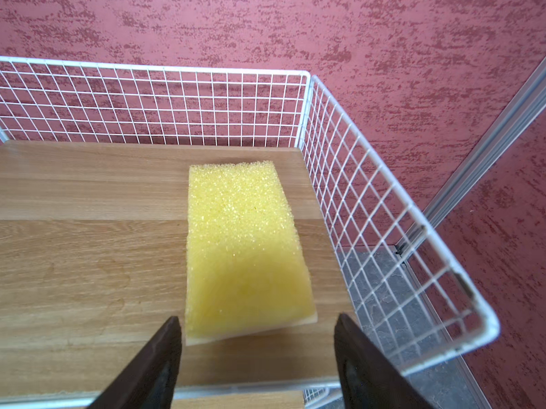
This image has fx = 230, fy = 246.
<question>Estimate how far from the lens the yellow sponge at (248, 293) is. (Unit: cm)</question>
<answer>around 11.7 centimetres</answer>
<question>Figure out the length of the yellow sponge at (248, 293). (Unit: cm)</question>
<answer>around 11.2 centimetres</answer>
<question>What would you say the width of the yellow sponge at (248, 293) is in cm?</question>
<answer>around 6.5 centimetres</answer>
